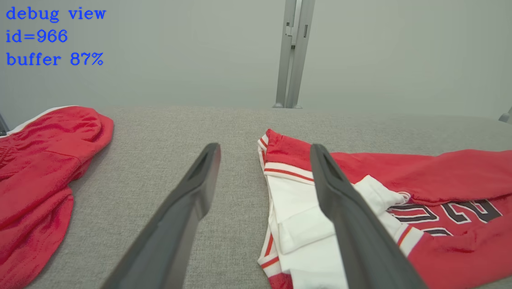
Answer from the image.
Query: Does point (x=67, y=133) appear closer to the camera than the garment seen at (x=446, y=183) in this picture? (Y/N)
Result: N
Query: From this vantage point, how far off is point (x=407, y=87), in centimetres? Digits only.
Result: 78.8
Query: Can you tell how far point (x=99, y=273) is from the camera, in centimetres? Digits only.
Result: 19.0
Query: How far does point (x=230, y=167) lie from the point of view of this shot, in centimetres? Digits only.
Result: 29.8
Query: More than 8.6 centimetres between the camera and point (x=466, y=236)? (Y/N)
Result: Y
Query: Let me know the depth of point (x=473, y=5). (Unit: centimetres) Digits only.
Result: 64.2
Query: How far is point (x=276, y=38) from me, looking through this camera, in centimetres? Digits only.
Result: 68.2
